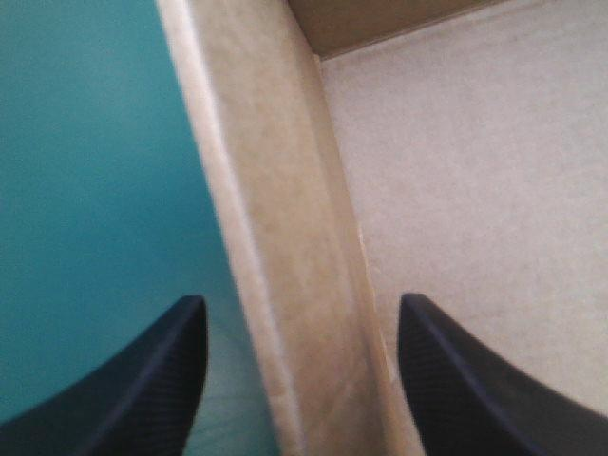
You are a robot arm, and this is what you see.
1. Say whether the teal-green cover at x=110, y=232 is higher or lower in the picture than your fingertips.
higher
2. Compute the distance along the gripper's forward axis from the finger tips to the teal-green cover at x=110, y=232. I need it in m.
0.072
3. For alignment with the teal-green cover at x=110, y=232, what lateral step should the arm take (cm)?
left by 7.7
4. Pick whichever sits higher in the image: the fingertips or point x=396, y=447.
the fingertips
